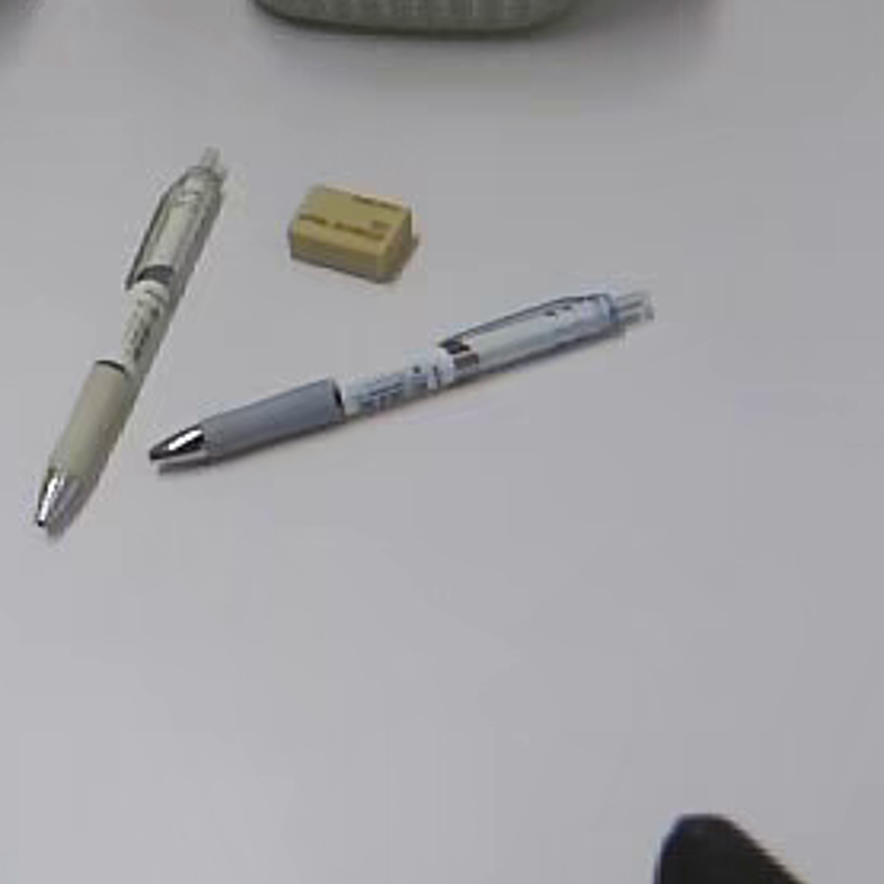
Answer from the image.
**Question:** Imagine a barrier running down the left edge of the frame. Which would be nearer to it sideways, the yellow eraser block at (x=343, y=231) or the white pen at (x=186, y=209)?
Options: the yellow eraser block | the white pen
**Answer:** the white pen

**Question:** Reading the scene left to right like a line of text, which comes first, the white pen at (x=186, y=209) or the yellow eraser block at (x=343, y=231)?
Options: the white pen | the yellow eraser block
**Answer:** the white pen

